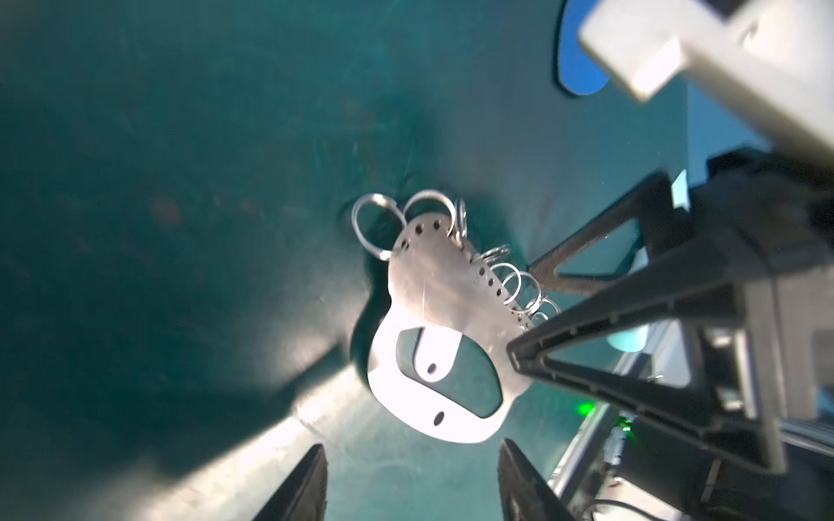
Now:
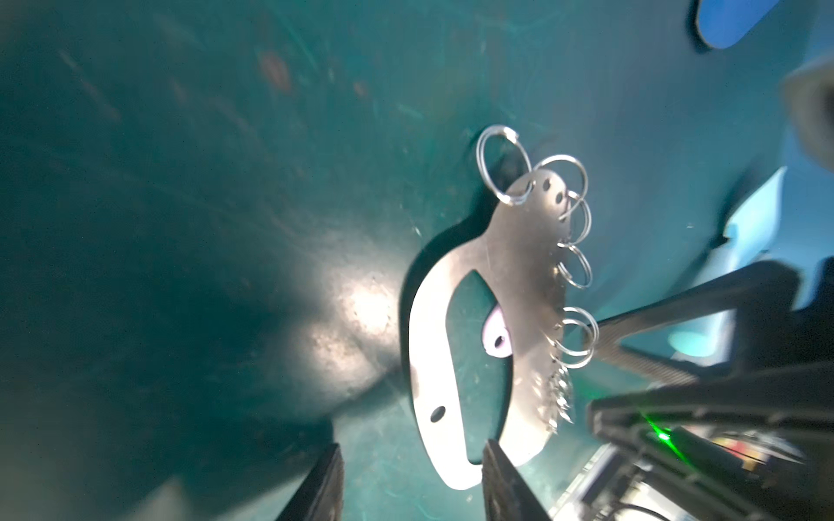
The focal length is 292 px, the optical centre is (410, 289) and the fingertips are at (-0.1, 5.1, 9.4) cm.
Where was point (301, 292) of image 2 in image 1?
[219, 374]
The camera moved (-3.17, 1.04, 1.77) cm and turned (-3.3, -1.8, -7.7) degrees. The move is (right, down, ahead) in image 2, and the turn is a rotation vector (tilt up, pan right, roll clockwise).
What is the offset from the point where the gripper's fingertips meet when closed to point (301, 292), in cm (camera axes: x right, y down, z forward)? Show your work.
Match in image 1: (219, 374)
Lens distortion: small
With the camera's turn undone = (219, 374) rotated by (3.3, 1.8, 7.7) degrees = (226, 330)
Parallax in x = 226 - 301 = -75 px
Pixels from centre = 226 - 410 = -184 px
Depth = (focal length · move right - pixels from centre · move ahead) / parallax = (292 · (-3.17) - (-184) · 1.77) / (-75) = (-925.64 - (-325.68)) / (-75) = -599.96 / (-75) = 8.0 cm
Right of the camera = (x - centre x) · depth / focal length = (301 - 410) · 8.0 / 292 = -3.0 cm
Down from the camera = (y - centre y) · depth / focal length = (292 - 289) · 8.0 / 292 = 0.1 cm
Offset = (right, down, depth) - fingertips = (-3.0, 0.1, 8.0) - (-0.1, 5.1, 9.4) = (-2.9, -5.0, -1.4) cm
If I closed now, would that point be between the fingertips? no
